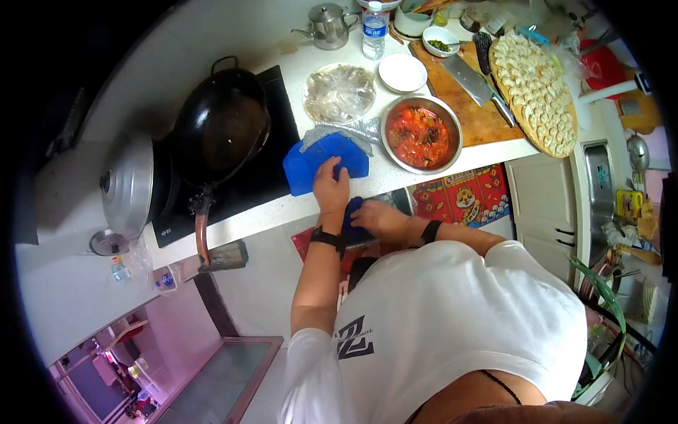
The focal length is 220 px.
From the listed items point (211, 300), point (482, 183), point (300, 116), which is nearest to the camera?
point (300, 116)

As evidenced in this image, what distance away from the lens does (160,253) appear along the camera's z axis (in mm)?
697

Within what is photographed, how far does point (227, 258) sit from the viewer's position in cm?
149.7

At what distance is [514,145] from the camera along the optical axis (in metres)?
0.526

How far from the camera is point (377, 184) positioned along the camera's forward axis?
1.918 ft

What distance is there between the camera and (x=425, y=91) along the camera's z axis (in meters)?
0.538

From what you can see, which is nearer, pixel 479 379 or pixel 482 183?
pixel 479 379

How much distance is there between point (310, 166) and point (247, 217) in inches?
10.17

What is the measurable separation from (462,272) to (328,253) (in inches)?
10.48

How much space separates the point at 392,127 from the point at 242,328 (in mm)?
2031

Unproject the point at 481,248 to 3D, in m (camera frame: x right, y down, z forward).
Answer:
(0.254, 0.040, 0.349)

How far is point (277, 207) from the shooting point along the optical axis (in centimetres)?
62.4

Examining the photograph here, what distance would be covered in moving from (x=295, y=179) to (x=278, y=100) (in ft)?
1.775

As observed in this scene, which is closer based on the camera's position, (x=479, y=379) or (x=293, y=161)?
(x=479, y=379)

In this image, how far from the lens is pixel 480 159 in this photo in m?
0.560

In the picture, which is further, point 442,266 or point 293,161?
point 293,161

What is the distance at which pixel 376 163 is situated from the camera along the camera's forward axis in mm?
573

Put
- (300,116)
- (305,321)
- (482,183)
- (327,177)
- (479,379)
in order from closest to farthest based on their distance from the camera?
(479,379)
(305,321)
(327,177)
(300,116)
(482,183)

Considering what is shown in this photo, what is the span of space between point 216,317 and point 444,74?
2348 millimetres

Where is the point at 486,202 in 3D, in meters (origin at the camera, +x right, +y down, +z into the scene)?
(0.989, -0.178, 1.297)

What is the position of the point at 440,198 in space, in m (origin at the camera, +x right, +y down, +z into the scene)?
(0.625, -0.190, 1.336)

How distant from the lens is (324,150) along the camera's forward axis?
22.22 inches

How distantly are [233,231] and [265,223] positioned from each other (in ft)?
0.403
